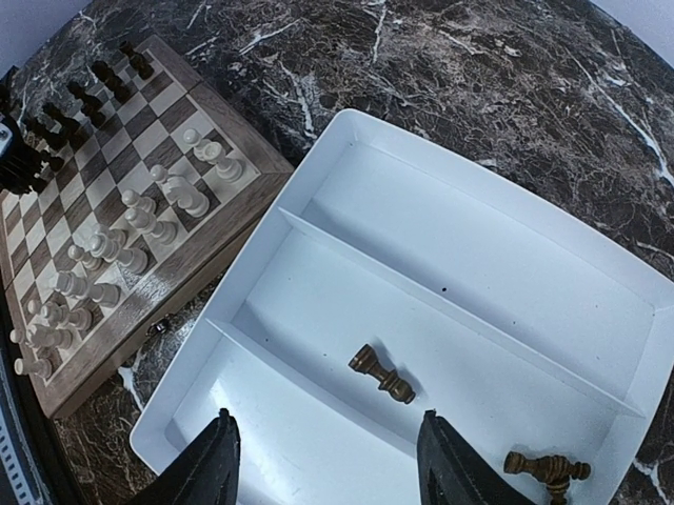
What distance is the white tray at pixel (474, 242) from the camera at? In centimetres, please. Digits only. 21.7
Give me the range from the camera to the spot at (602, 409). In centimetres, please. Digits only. 16.9
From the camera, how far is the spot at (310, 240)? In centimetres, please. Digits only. 23.9
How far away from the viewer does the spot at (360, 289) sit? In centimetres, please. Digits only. 22.3
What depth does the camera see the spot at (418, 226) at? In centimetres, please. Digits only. 22.8
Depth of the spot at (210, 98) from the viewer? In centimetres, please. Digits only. 26.6
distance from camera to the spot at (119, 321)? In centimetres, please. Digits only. 22.5
